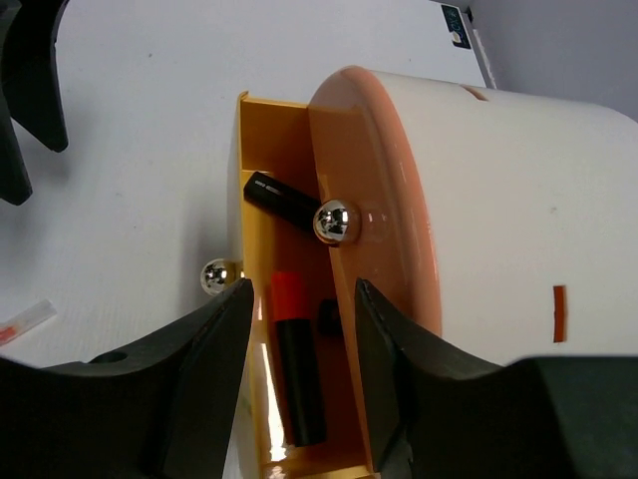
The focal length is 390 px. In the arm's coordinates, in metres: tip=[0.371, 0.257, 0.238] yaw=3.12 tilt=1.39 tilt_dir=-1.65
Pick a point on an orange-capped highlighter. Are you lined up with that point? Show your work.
Orange-capped highlighter: pixel (291, 309)
Going straight down, the gripper lands at: (261, 349)
Error right in the picture ~ 0.015 m
Error up in the picture ~ 0.022 m
Picture right, in the arm's axes = (cos(yaw), sin(yaw)) = (cos(3.12), sin(3.12)) = (-1.000, 0.022)
Picture up, in the arm's axes = (-sin(yaw), cos(yaw)) = (-0.022, -1.000)
Move = error right * picture right + error up * picture up = 0.015 * (-1.000, 0.022) + 0.022 * (-0.022, -1.000) = (-0.015, -0.022) m
New position = tip + move = (0.371, 0.257) + (-0.015, -0.022) = (0.356, 0.235) m
Length of the move = sqrt((-0.015)**2 + (-0.022)**2) = 0.027 m
Lined up (within 0.02 m)? 0.027 >= 0.02, so no
